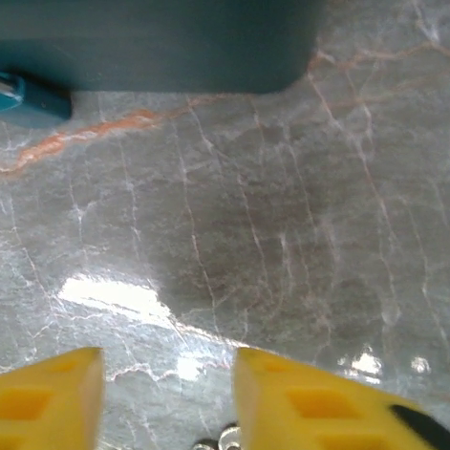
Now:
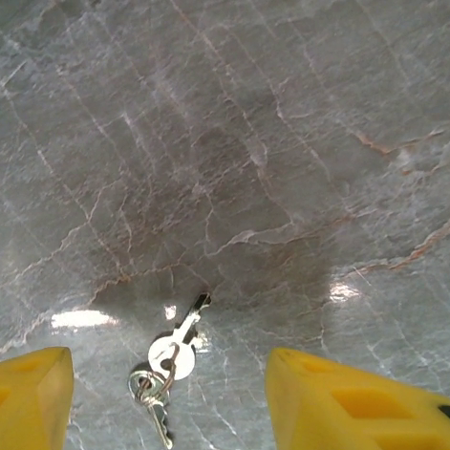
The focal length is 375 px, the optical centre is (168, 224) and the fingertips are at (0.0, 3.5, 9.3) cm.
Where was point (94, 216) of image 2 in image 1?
[219, 306]
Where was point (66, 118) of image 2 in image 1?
[229, 220]
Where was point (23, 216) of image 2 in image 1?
[156, 281]
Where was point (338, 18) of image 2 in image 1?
out of view
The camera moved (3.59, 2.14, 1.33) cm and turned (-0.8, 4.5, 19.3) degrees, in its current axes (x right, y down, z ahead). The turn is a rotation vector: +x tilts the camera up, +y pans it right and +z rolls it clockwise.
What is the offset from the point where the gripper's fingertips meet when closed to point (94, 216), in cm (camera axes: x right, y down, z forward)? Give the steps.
Match in image 1: (219, 306)
Lens distortion: small
With the camera's turn undone = (219, 306) rotated by (0.8, -4.5, -19.3) degrees = (213, 284)
Disparity in x = 213 - 94 = 119 px
Pixels from centre = 213 - 168 = 45 px
Depth = (focal length * move right - pixels from centre * move ahead) / disparity = (375 * 3.59 - 45 * 1.33) / 119 = (1346.25 - 59.85) / 119 = 1286.4 / 119 = 10.8 cm
Right of the camera = (x - centre x) * depth / focal length = (94 - 168) * 10.8 / 375 = -2.1 cm
Down from the camera = (y - centre y) * depth / focal length = (216 - 224) * 10.8 / 375 = -0.2 cm
From the fingertips = (right, down, depth) - fingertips = (-2.1, -0.2, 10.8) - (0.0, 3.5, 9.3) = (-2.1, -3.7, 1.5) cm
Is that point where the fingertips would close? no
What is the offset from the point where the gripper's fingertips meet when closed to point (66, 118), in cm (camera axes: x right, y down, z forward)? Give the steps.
Match in image 1: (229, 220)
Lens distortion: small
With the camera's turn undone = (229, 220) rotated by (0.8, -4.5, -19.3) degrees = (194, 200)
Disparity in x = 194 - 66 = 128 px
Pixels from centre = 194 - 168 = 26 px
Depth = (focal length * move right - pixels from centre * move ahead) / disparity = (375 * 3.59 - 26 * 1.33) / 128 = (1346.25 - 34.58) / 128 = 1311.67 / 128 = 10.2 cm
Right of the camera = (x - centre x) * depth / focal length = (66 - 168) * 10.2 / 375 = -2.8 cm
Down from the camera = (y - centre y) * depth / focal length = (118 - 224) * 10.2 / 375 = -2.9 cm
From the fingertips = (right, down, depth) - fingertips = (-2.8, -2.9, 10.2) - (0.0, 3.5, 9.3) = (-2.8, -6.4, 0.9) cm
Is that point where the fingertips would close? no
